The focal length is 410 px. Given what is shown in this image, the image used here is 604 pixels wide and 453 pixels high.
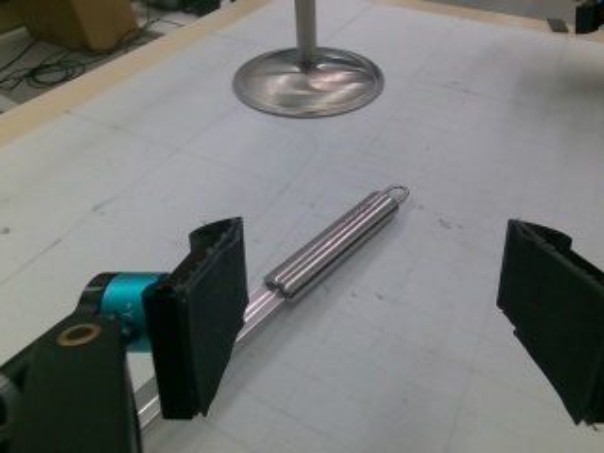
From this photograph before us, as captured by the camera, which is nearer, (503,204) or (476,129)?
(503,204)

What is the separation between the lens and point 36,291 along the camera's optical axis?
0.790 feet

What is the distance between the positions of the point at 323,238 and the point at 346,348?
0.215 ft

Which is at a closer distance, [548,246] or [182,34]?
[548,246]

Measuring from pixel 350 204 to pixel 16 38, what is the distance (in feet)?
8.286

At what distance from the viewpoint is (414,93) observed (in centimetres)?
38.4

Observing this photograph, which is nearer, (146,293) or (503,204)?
(146,293)

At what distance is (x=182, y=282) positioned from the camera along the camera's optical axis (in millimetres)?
78

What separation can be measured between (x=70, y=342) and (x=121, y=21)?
7.668 ft

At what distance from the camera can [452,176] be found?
29.5 cm

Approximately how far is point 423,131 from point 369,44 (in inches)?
7.33

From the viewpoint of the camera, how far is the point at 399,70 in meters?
0.418

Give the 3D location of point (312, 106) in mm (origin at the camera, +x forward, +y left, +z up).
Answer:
(365, -10, 107)

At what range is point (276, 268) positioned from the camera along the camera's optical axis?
226 mm

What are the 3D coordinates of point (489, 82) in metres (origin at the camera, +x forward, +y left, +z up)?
(0.397, -0.189, 0.145)

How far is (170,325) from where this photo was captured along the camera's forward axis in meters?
0.076

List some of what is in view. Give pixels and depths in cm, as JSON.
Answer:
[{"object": "steel ladle", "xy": [331, 246], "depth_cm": 23.7}, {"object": "white mat", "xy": [518, 142], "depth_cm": 32.2}]

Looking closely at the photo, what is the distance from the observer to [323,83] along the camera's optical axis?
391 millimetres
